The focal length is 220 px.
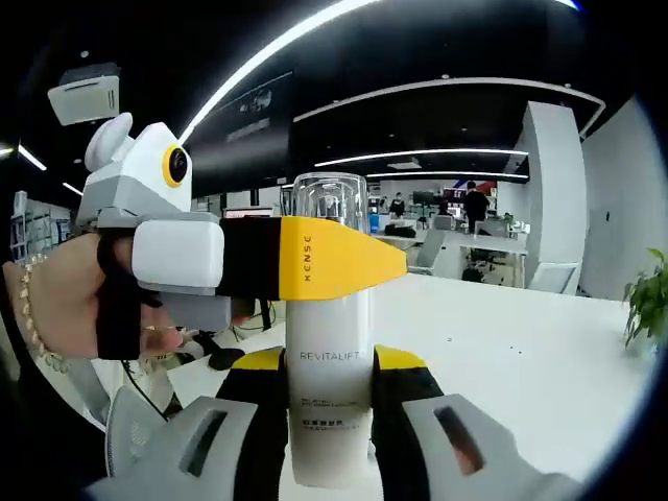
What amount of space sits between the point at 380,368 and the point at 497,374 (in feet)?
1.700

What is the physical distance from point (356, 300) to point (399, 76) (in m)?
3.115

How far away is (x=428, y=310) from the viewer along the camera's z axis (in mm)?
737

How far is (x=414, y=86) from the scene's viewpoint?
6.802 ft

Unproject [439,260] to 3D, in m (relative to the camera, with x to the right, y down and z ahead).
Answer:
(1.176, 0.100, 2.177)

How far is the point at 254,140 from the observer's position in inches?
22.48

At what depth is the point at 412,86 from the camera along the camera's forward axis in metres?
2.086

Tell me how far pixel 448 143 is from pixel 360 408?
5.311 meters

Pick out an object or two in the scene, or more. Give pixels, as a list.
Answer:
- white worktop (522, 355)

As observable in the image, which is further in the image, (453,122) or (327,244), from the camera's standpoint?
(453,122)

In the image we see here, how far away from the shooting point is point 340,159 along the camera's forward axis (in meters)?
5.541

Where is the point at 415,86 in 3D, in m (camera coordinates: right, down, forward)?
(1.079, -2.100, 2.064)

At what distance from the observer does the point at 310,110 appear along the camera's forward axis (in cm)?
306.3

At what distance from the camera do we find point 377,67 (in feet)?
6.357

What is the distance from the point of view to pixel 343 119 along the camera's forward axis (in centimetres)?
351.8

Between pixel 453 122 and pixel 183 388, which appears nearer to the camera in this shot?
pixel 183 388

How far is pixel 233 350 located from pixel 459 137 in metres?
5.017

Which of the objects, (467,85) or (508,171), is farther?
(508,171)
